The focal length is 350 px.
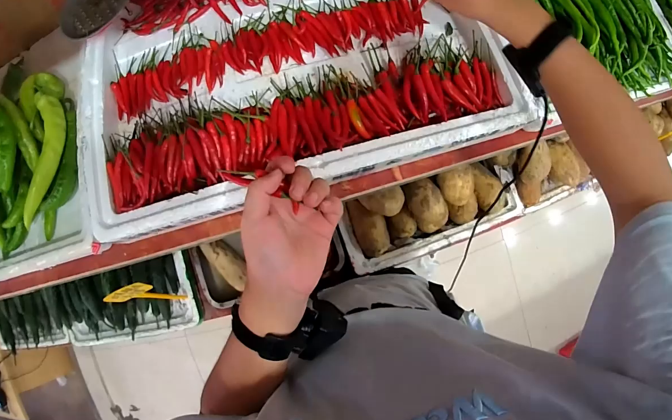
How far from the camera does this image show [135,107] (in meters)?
0.415

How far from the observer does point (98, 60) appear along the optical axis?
0.384 m

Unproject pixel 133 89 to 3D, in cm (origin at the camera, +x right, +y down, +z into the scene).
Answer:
(-28.9, -16.2, 41.1)

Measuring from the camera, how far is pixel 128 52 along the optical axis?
1.443 feet

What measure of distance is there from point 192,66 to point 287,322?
13.97 inches

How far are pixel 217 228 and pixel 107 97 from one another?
0.243 m

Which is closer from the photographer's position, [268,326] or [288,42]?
[268,326]

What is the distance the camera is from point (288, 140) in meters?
0.397

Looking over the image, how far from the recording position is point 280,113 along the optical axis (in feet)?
1.290

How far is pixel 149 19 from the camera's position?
1.429ft

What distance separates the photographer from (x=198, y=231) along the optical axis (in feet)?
1.427

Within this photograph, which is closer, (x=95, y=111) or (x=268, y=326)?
(x=268, y=326)

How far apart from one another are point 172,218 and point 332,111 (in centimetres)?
22.4

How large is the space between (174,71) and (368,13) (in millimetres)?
287

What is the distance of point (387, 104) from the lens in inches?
15.92

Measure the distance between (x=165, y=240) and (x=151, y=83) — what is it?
21.7 cm

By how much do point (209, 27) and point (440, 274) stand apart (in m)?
1.043

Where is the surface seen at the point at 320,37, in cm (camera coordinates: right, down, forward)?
(-2.4, -23.1, 43.1)

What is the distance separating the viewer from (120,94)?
409 millimetres

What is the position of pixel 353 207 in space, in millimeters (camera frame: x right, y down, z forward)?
(38, -5, 762)

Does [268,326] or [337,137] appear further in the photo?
[337,137]
